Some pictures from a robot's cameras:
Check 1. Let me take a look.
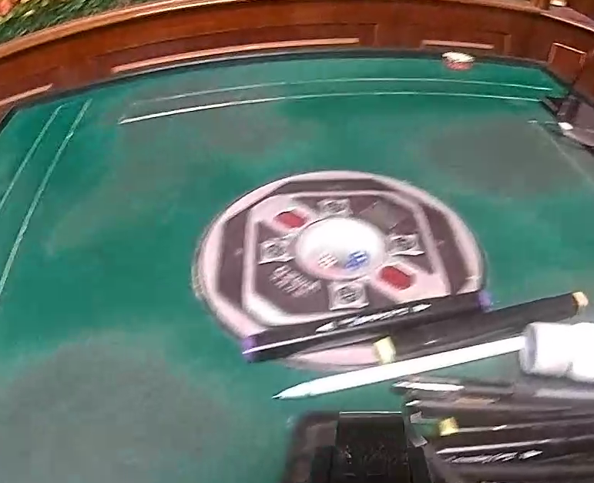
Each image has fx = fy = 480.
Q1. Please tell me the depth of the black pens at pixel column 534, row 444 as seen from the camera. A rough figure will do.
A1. approx. 19 cm

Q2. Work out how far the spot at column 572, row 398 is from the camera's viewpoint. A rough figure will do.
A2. approx. 22 cm

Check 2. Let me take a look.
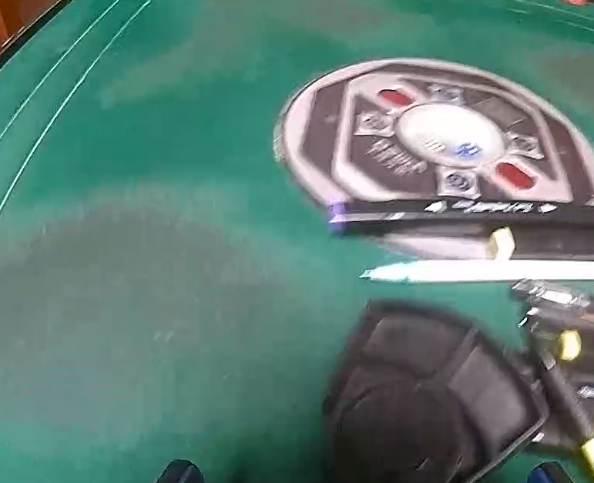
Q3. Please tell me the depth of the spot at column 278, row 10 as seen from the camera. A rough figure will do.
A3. approx. 40 cm

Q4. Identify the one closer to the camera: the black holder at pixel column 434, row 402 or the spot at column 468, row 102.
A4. the black holder at pixel column 434, row 402

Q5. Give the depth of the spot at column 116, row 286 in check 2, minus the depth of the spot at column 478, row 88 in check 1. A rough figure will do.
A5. -37 cm

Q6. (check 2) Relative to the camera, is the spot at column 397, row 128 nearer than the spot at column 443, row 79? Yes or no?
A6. yes

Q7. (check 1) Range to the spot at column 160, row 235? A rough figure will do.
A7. approx. 35 cm

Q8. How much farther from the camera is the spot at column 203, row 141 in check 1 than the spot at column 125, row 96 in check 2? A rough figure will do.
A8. 15 cm

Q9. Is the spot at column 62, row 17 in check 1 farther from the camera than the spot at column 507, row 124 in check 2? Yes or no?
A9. yes

